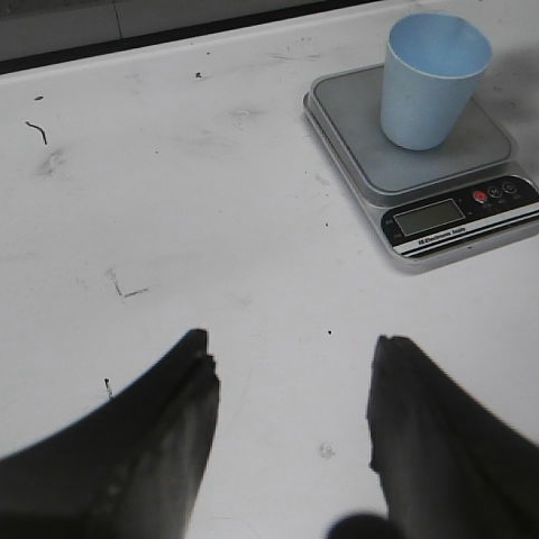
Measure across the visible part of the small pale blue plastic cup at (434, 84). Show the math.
True size ≈ 6.8 cm
Endpoints: (386, 58), (467, 102)
Size in pixels = √((467 - 386)² + (102 - 58)²) = 92 px
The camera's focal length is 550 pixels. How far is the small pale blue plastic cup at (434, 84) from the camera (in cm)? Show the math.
Depth = focal length · true size / size in pixels = 550 · 6.8 / 92 = 40.7 cm
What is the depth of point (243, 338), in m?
0.385
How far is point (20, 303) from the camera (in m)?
0.388
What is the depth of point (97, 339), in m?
0.376
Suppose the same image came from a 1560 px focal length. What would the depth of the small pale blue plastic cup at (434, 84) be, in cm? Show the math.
Depth = focal length · true size / size in pixels = 1560 · 6.8 / 92 = 115.3 cm
